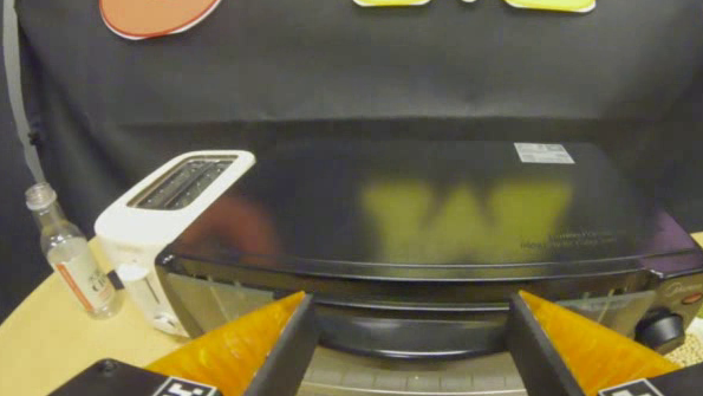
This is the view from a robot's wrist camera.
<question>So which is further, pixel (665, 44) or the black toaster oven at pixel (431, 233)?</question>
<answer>Looks like pixel (665, 44).</answer>
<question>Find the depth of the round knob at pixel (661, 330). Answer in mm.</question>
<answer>Close to 160 mm.</answer>
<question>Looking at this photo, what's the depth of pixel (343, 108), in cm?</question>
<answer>51.7 cm or so.</answer>
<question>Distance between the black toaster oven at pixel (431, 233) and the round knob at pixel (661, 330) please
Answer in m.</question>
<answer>0.165 m</answer>
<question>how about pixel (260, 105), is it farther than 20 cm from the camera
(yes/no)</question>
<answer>Yes.</answer>
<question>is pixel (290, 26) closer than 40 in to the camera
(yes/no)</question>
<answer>Yes.</answer>
